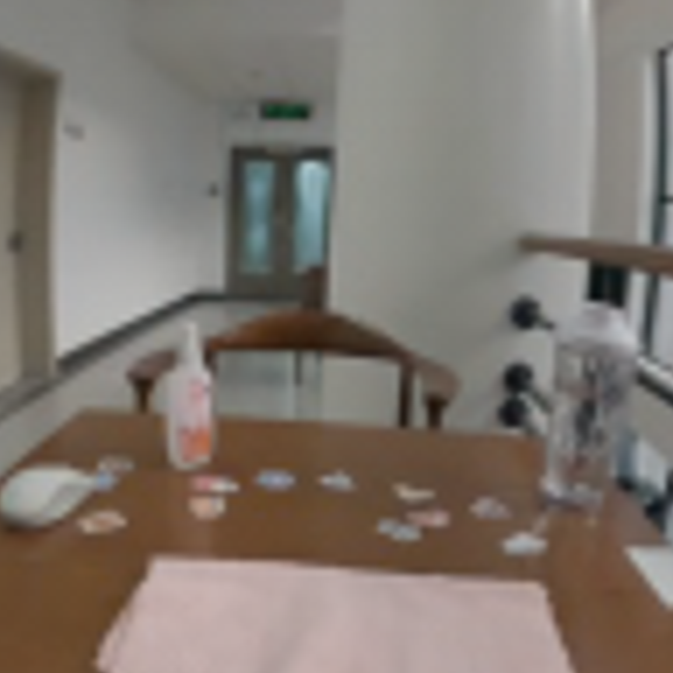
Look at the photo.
* **the pale pink towel at (332, 634) depth estimate (cm):** 35.8
* **the white dish at (45, 494) depth estimate (cm):** 47.5
* **the small bottle at (192, 403) depth estimate (cm):** 60.9
